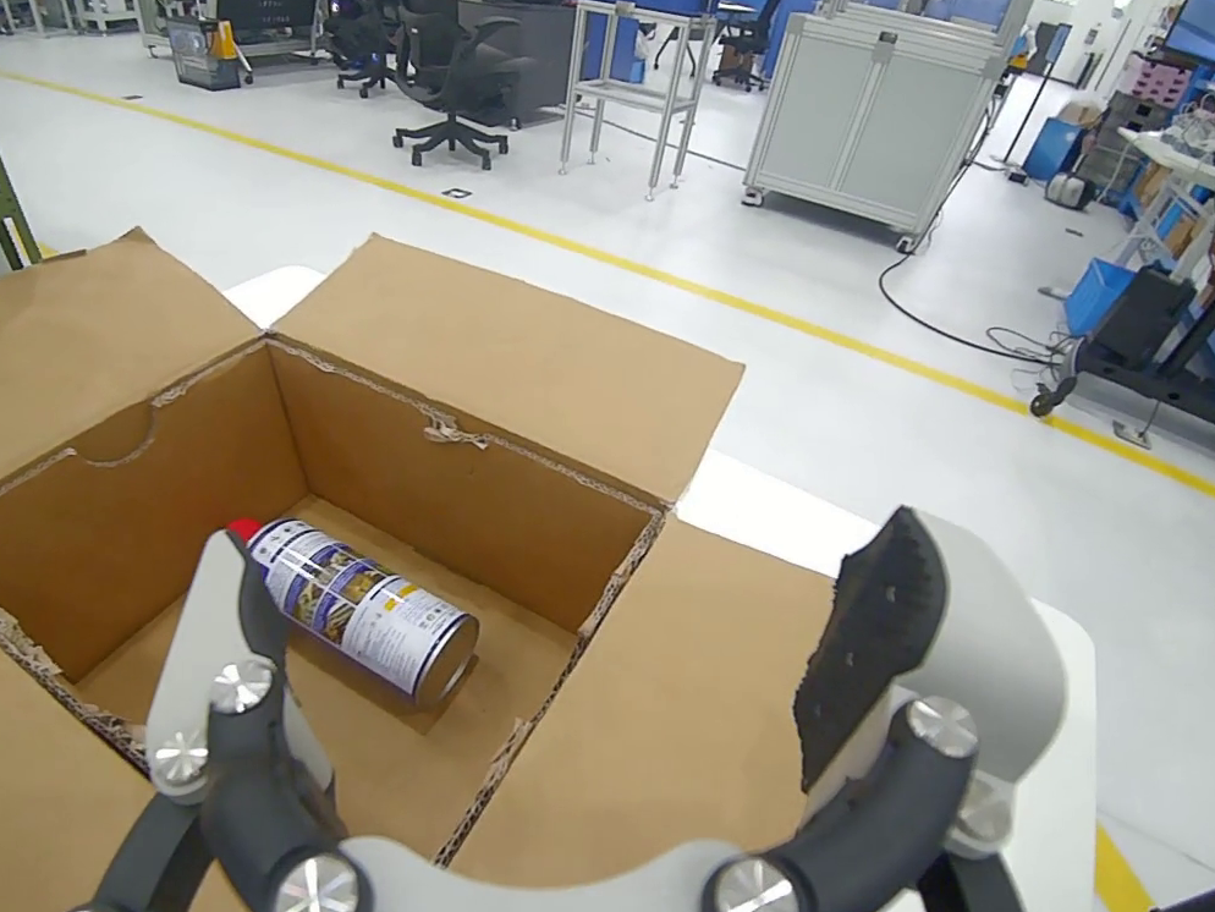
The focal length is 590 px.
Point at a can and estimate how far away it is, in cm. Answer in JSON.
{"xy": [364, 615], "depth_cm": 36.3}
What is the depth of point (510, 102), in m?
3.429
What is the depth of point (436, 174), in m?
3.123
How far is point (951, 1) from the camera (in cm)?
266.6
